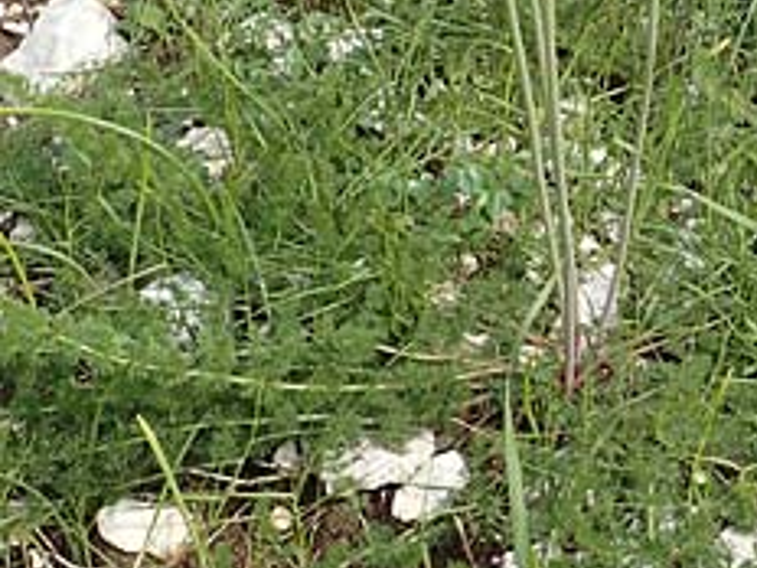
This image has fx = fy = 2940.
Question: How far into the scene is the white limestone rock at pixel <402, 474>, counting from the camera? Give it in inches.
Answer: 63.8

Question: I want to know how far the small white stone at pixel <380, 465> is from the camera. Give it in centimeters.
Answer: 162.6

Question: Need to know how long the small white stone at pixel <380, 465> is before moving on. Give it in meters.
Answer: 0.062

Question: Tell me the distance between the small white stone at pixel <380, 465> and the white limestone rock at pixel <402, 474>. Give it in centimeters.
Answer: 1.4

